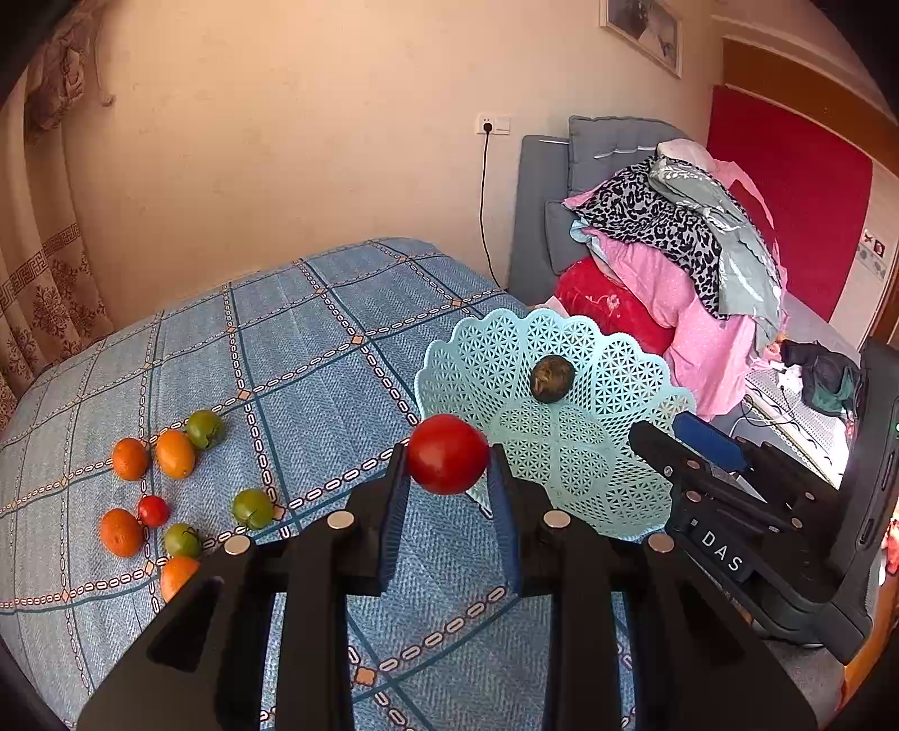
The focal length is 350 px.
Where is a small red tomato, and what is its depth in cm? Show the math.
Location: (448, 452)
Endpoints: (412, 435), (479, 476)
Span in pixels = √((479 - 412)² + (476 - 435)²) = 79 px
Real span ≈ 2.7 cm
Distance from the camera = focal length · real span / span in pixels = 350 · 2.7 / 79 = 12.0 cm
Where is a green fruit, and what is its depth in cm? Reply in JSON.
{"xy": [254, 511], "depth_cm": 18.6}
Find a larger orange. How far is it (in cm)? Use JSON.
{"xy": [176, 457], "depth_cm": 20.4}
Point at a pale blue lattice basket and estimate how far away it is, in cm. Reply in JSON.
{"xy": [569, 445], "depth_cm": 24.9}
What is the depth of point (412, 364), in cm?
32.1
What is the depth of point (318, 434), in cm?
26.0
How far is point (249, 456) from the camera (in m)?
0.24
